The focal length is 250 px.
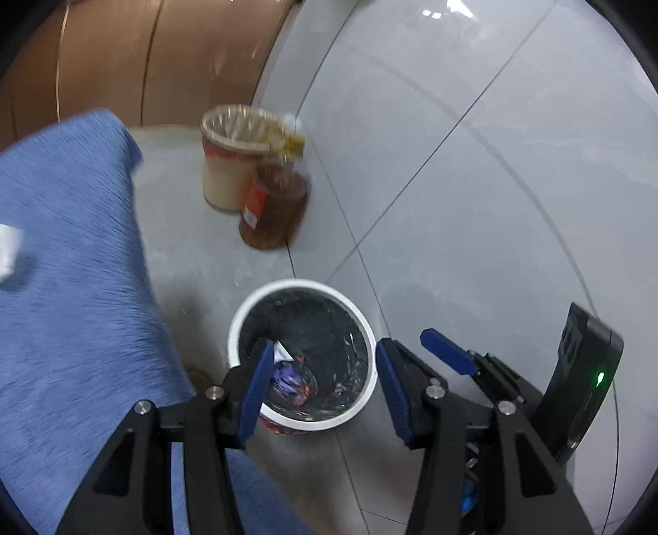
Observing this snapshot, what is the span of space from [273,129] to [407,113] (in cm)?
51.3

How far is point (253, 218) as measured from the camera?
0.672m

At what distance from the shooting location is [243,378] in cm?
8.1

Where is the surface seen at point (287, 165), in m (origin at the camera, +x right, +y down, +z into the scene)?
(-0.105, -0.265, 0.614)

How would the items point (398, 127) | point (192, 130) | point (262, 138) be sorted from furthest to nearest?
1. point (192, 130)
2. point (262, 138)
3. point (398, 127)

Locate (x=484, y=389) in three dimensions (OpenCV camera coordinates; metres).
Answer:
(0.128, 0.099, 0.162)

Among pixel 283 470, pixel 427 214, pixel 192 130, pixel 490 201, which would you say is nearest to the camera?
pixel 490 201

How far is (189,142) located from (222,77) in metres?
0.323

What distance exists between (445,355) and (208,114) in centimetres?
79.7

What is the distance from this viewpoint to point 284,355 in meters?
0.532

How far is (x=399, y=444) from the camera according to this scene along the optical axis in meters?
0.371

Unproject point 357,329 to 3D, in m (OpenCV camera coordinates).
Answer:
(0.051, 0.111, 0.447)

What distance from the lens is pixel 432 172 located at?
1.052ft

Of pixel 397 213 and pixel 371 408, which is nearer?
pixel 397 213

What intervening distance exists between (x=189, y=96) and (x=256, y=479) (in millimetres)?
1106

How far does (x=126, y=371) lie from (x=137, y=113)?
1081 mm

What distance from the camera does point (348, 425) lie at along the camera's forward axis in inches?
20.32

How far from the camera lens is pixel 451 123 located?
0.280 m

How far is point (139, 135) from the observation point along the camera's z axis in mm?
735

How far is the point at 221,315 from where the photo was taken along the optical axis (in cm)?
60.1

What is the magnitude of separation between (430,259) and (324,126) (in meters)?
0.478

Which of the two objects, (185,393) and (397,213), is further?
(397,213)
